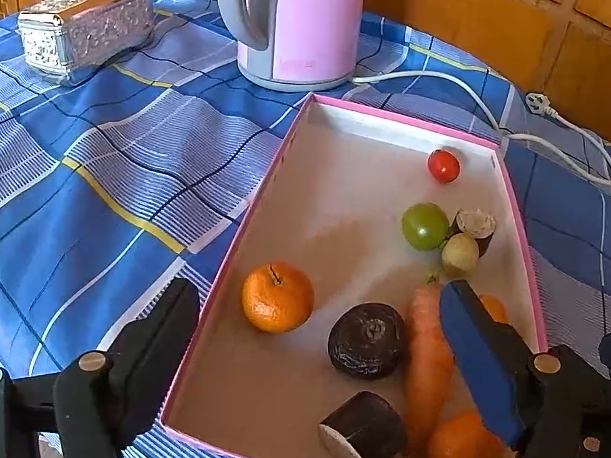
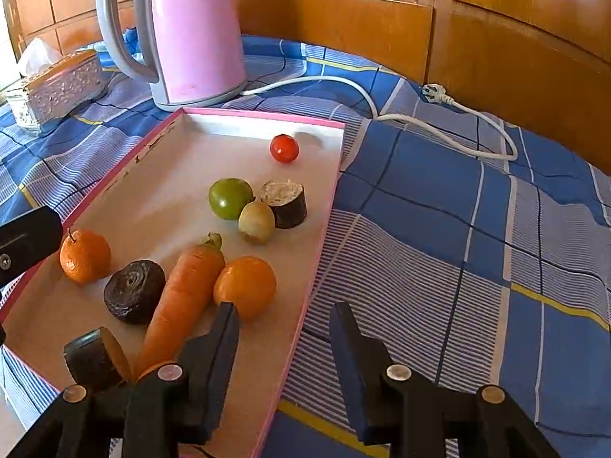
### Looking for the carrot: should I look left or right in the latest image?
left

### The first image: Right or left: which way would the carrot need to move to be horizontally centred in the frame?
left

